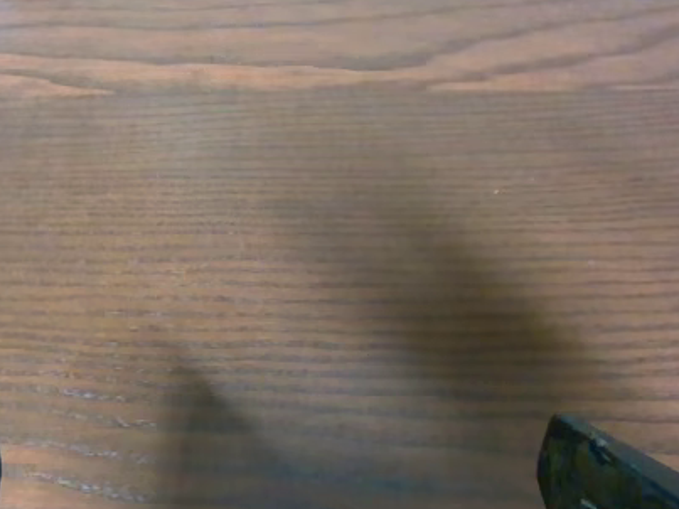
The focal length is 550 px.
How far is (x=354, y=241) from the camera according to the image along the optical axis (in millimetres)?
198

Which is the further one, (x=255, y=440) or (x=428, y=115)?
(x=428, y=115)

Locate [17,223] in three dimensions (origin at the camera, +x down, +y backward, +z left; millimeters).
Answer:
(-12, -191, 121)

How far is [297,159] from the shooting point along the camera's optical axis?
21.8 cm

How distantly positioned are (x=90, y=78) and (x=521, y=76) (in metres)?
0.19

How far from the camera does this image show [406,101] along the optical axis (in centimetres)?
24.0

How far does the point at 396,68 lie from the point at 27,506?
0.724 ft

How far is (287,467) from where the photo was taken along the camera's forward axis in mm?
153

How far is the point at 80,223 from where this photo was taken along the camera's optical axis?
19.3cm

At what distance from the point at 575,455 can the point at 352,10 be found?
9.46 inches

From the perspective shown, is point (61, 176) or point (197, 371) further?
point (61, 176)

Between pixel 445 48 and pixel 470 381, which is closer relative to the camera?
pixel 470 381

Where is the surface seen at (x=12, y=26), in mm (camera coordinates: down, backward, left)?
(-116, -257, 165)

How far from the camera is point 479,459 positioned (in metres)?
0.16

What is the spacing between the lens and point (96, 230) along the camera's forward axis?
19.3cm

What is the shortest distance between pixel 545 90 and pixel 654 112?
0.04 meters

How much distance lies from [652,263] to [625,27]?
5.28 inches

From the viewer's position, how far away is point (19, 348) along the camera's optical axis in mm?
165

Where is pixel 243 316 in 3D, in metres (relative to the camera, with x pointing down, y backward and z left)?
(0.020, -0.178, 0.032)

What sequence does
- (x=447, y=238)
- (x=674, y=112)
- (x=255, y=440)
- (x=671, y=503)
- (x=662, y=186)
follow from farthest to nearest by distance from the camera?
1. (x=674, y=112)
2. (x=662, y=186)
3. (x=447, y=238)
4. (x=255, y=440)
5. (x=671, y=503)

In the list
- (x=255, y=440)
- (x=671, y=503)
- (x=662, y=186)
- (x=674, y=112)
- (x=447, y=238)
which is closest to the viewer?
(x=671, y=503)

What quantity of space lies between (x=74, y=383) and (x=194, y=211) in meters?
0.07

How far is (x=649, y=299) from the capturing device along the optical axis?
0.636 feet
